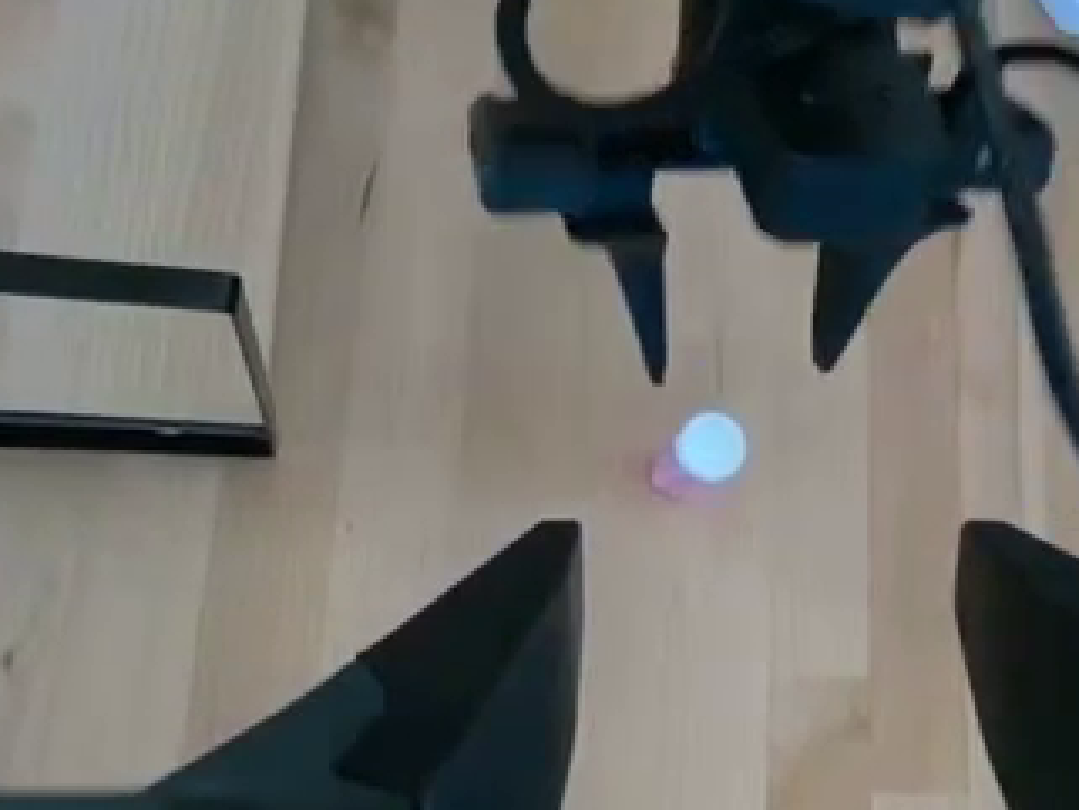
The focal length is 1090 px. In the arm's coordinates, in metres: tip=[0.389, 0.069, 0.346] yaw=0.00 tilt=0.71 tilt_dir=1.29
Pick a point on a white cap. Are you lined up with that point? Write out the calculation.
White cap: at (707, 445)
Where the gripper would land, going straight down: (468, 711)
Offset right in the image ≈ 0.082 m
Offset up in the image ≈ 0.100 m
Image right, in the arm's axes = (cos(yaw), sin(yaw)) = (cos(0.00), sin(0.00)) = (1.000, 0.000)
Image up, in the arm's axes = (-sin(yaw), cos(yaw)) = (0.000, 1.000)
Move = offset right * image right + offset up * image up = 0.082 * (1.000, 0.000) + 0.100 * (0.000, 1.000) = (0.082, 0.100) m
New position = tip + move = (0.389, 0.069) + (0.082, 0.100) = (0.471, 0.169) m
Distance to move = sqrt(0.082^2 + 0.100^2) = 0.129 m
Lined up (within 0.02 m)? 0.129 >= 0.02, so no
